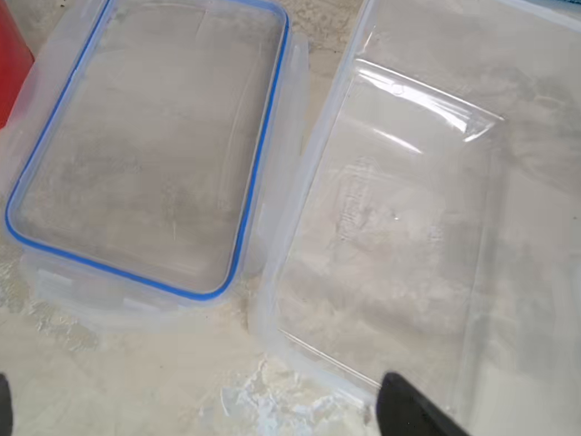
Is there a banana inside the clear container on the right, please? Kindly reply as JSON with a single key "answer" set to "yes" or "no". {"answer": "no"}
Can you tell if point <201, 391> is closer to the camera than the blue-rimmed lid located at <153, 130>? (Y/N) Y
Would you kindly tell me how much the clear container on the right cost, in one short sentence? I'm sorry, but the photo doesn't show what the container cost.
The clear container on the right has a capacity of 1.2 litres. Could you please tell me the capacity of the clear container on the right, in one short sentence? The clear container on the right has a capacity of 1.2 litres.
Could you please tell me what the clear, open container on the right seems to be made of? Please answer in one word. Plastic
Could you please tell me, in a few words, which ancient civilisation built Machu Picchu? The Inca civilisation
